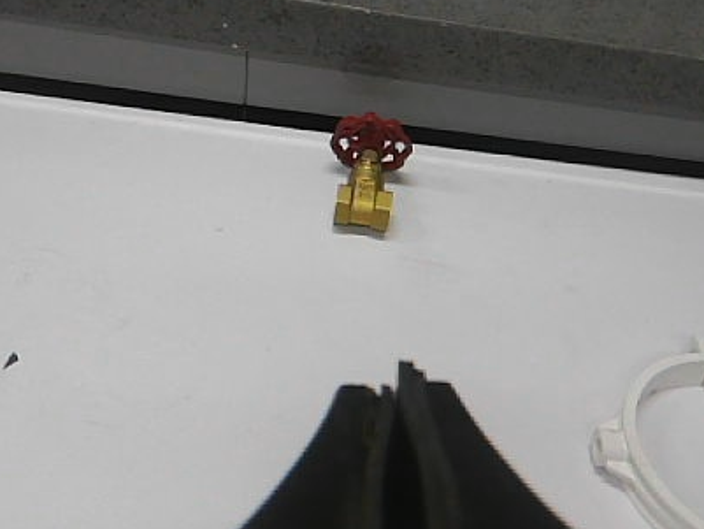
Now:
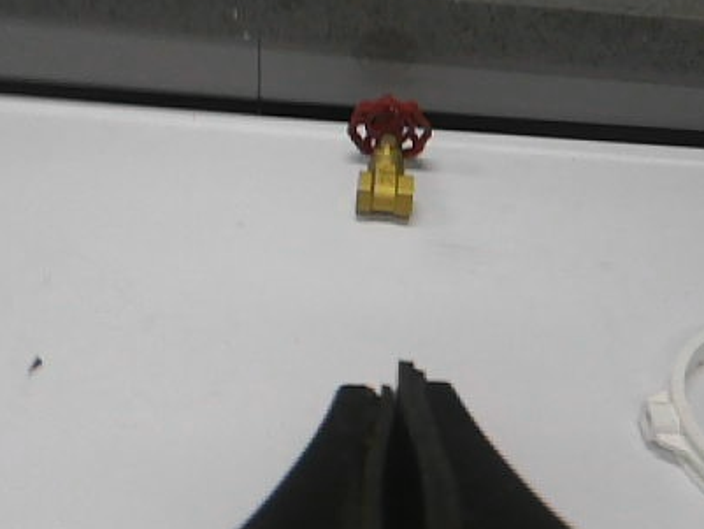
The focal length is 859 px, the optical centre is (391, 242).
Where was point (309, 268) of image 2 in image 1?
[284, 280]
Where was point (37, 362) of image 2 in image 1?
[13, 358]
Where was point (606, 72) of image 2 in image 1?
[584, 100]
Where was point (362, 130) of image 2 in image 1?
[344, 143]
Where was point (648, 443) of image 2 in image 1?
[597, 469]
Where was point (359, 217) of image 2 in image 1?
[336, 228]
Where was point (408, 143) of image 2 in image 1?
[388, 157]
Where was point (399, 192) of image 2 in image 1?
[377, 207]
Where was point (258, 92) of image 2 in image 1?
[244, 99]
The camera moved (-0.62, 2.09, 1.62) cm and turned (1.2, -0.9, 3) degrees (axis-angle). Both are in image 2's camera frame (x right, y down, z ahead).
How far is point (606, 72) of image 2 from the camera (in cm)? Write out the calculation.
In image 1: (584, 100)
Lens distortion: small
Corrected for the turn = (584, 100) rotated by (-1.2, 0.9, -3) degrees = (590, 108)
Parallax in y = 108 - 72 = 36 px
Pixels from centre = 108 - 242 = -134 px
Depth = (focal length · move down - pixels from centre · move ahead) / parallax = (859 · 2.09 - (-134) · 1.62) / 36 = (1795.31 - (-217.08)) / 36 = 2012.39 / 36 = 55.9 cm
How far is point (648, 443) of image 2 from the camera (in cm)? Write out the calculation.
In image 1: (597, 469)
Lens distortion: small
Corrected for the turn = (597, 469) rotated by (-1.2, 0.9, -3) degrees = (625, 478)
Parallax in y = 478 - 443 = 35 px
Pixels from centre = 478 - 242 = 236 px
Depth = (focal length · move down - pixels from centre · move ahead) / parallax = (859 · 2.09 - 236 · 1.62) / 35 = (1795.31 - 382.32) / 35 = 1412.99 / 35 = 40.4 cm
